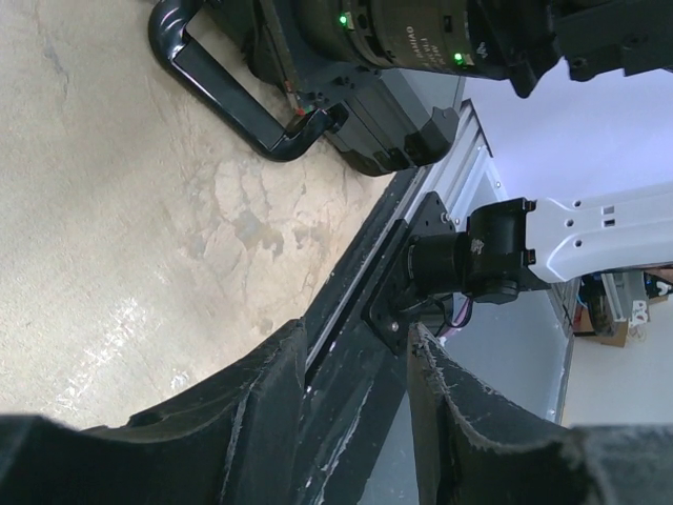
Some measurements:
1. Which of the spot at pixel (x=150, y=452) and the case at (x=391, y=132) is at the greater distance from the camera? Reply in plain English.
I'd go with the case at (x=391, y=132).
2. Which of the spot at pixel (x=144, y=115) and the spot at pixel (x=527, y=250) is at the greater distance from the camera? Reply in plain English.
I'd go with the spot at pixel (x=527, y=250).
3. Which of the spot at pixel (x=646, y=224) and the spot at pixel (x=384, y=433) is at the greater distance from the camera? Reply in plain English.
I'd go with the spot at pixel (x=384, y=433).
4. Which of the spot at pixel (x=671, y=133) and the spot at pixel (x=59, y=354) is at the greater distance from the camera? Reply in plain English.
I'd go with the spot at pixel (x=671, y=133).
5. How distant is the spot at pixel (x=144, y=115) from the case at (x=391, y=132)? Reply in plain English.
I get 184 millimetres.
